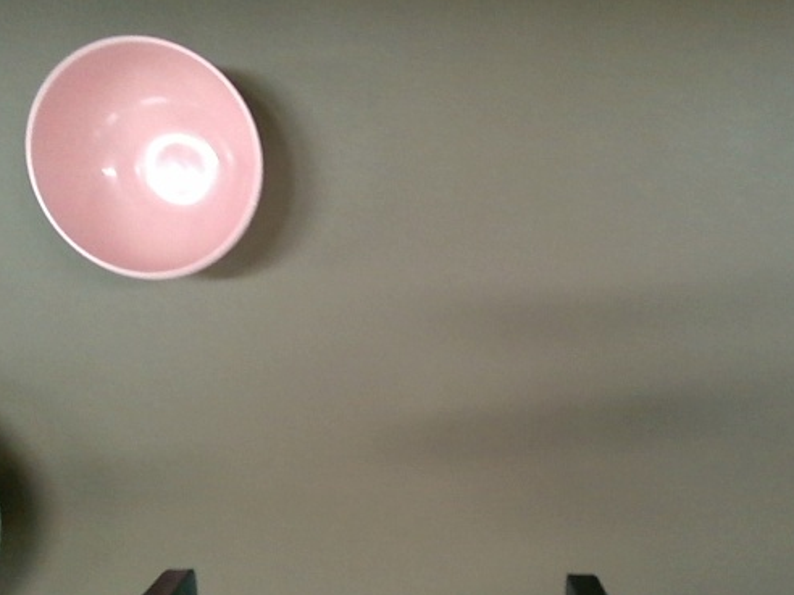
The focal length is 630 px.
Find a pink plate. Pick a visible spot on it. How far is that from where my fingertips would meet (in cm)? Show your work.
Where the fingertips would meet: at (387, 589), depth: about 16.4 cm
Pink plate: at (142, 141), depth: about 39.8 cm
Forward = object depth - fingertip depth = 39.8 - 16.4 = 23.4 cm
Right of the fingertips: about -17.3 cm
Down from the fingertips: about -20.2 cm
Distance = sqrt(forward^2 + right^2 + down^2) = sqrt(23.4^2 + (-17.3)^2 + (-20.2)^2) = 35.4 cm
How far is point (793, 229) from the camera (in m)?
0.44
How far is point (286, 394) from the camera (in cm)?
45.0
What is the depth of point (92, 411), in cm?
45.0
